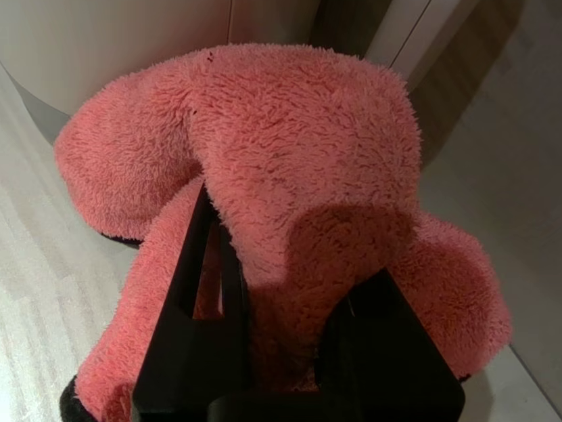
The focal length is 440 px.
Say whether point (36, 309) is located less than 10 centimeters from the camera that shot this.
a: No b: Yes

a

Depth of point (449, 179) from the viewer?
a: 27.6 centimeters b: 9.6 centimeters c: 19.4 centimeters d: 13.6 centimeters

c

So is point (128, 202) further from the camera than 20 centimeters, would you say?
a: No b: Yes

a

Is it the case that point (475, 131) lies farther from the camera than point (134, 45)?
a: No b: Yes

b

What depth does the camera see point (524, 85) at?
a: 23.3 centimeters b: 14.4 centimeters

b

